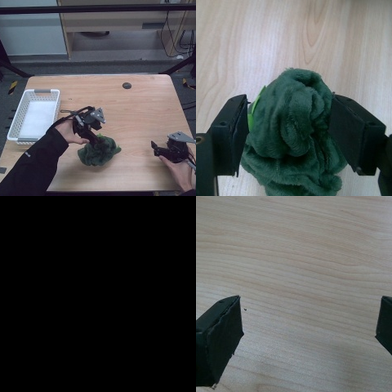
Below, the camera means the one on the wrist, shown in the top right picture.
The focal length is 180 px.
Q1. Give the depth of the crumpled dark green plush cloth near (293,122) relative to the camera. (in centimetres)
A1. 13.0 centimetres

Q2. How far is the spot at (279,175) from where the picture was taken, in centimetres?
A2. 15.1 centimetres

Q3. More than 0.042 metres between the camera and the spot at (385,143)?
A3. yes

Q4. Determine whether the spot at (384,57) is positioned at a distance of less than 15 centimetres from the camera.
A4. no

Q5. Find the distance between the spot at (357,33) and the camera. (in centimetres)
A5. 27.3 centimetres

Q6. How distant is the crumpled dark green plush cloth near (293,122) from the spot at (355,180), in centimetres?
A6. 14.7 centimetres

